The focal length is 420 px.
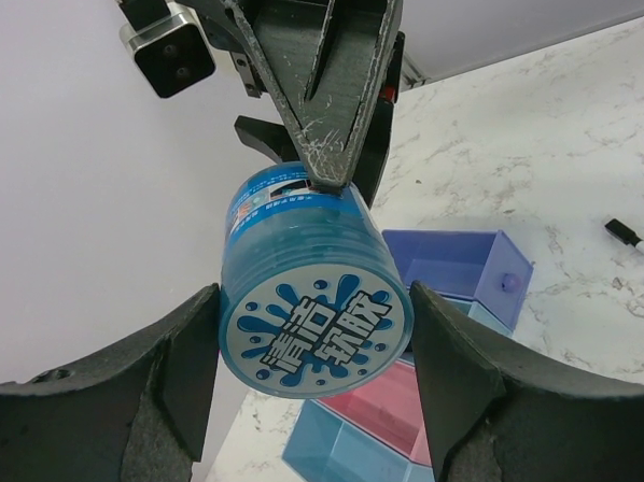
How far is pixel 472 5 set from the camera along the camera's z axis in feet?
2.191

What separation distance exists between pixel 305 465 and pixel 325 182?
40.9 cm

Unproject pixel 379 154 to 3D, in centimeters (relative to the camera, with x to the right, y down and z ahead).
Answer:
(3.5, -5.2, 25.3)

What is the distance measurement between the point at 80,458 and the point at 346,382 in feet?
0.312

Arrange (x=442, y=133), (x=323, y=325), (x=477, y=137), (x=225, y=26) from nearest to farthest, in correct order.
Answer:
1. (x=323, y=325)
2. (x=225, y=26)
3. (x=477, y=137)
4. (x=442, y=133)

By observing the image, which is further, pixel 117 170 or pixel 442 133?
pixel 442 133

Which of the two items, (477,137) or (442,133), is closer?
(477,137)

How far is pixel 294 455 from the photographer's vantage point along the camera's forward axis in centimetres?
47.0

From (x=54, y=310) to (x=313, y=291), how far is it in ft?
1.751

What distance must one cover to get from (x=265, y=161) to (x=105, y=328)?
34.2 centimetres

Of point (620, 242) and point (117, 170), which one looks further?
point (117, 170)

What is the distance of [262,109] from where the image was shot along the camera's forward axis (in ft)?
2.243

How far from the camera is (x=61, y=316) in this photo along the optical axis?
0.534m

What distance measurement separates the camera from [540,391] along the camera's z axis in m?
0.060

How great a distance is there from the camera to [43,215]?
20.33 inches

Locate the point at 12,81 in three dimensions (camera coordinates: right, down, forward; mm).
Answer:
(-364, -188, 491)

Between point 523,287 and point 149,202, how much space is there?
48.6 centimetres

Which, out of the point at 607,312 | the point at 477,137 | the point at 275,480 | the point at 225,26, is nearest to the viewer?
the point at 225,26

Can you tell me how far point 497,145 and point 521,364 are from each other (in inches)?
21.65

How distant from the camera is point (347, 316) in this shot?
12.6 cm

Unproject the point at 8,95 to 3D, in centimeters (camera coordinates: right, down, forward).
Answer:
(-36.7, -17.1, 48.9)

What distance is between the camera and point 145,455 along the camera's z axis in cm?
7.9

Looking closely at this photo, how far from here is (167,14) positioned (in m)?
0.232
